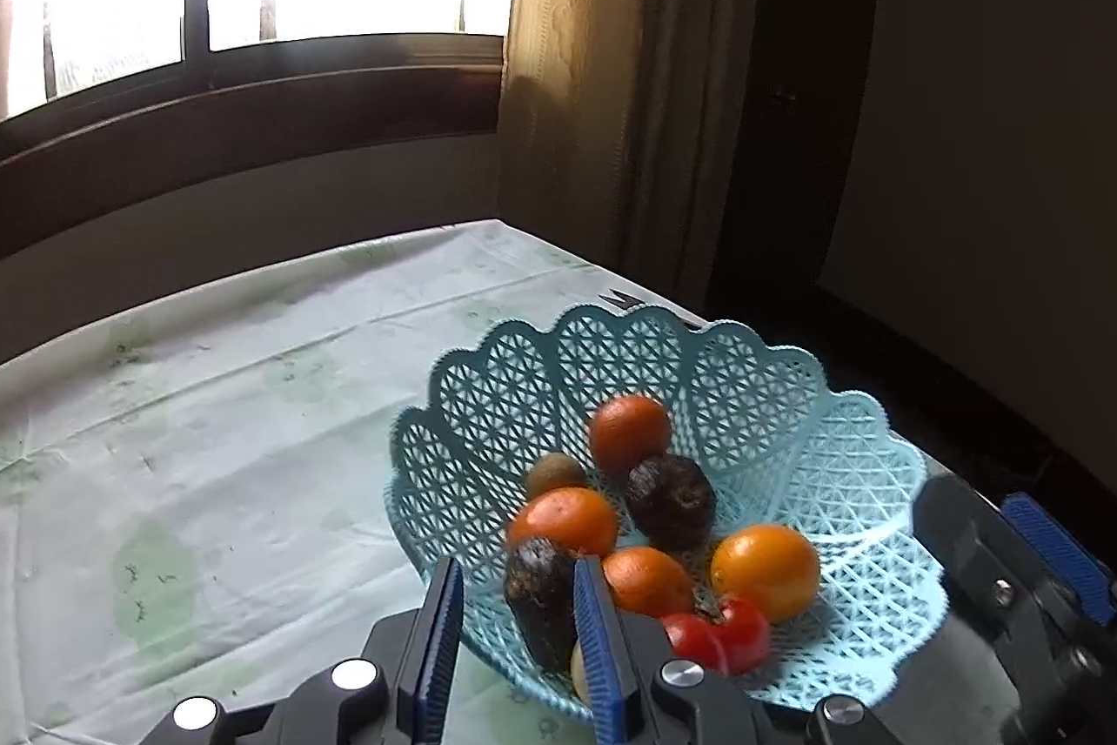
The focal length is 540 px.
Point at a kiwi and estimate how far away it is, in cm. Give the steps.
Position in the image: (557, 473)
Endpoints: (525, 480), (581, 466)
Size in the image = √((581 - 525)² + (480 - 466)²) = 58 px
Physical size ≈ 2.4 cm
Distance from the camera = focal length × physical size / size in the image = 540 × 2.4 / 58 = 22.3 cm
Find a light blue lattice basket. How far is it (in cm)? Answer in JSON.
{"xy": [855, 471], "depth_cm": 20.9}
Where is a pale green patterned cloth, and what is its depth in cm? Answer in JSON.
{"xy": [133, 523], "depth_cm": 20.7}
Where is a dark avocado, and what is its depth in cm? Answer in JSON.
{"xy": [539, 610], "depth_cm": 13.6}
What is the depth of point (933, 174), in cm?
149.5
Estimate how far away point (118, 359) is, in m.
0.30
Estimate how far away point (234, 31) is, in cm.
51.3
